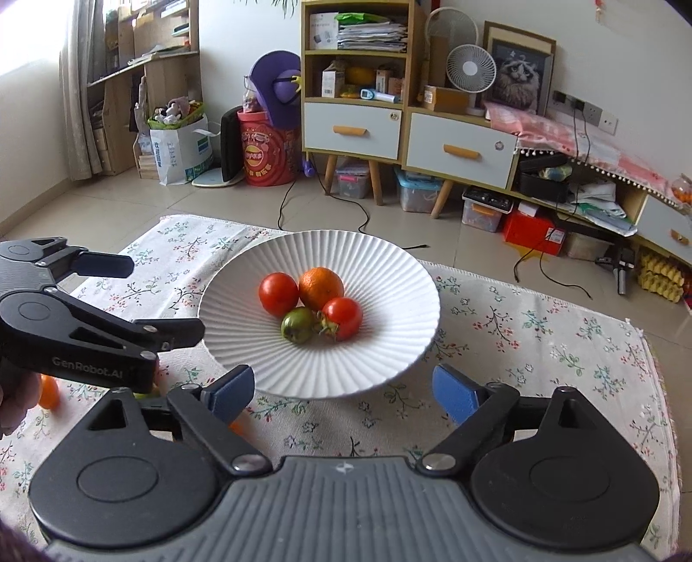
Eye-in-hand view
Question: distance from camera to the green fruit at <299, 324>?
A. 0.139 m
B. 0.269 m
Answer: B. 0.269 m

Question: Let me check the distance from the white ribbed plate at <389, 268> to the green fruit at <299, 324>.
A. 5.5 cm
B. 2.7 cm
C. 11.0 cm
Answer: C. 11.0 cm

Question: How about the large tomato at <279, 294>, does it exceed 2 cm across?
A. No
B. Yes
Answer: B. Yes

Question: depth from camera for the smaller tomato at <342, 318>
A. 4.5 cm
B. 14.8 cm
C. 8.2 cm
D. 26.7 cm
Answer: D. 26.7 cm

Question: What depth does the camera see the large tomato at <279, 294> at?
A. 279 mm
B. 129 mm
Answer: A. 279 mm

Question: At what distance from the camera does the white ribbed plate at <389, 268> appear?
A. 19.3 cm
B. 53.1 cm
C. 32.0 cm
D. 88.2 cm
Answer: C. 32.0 cm

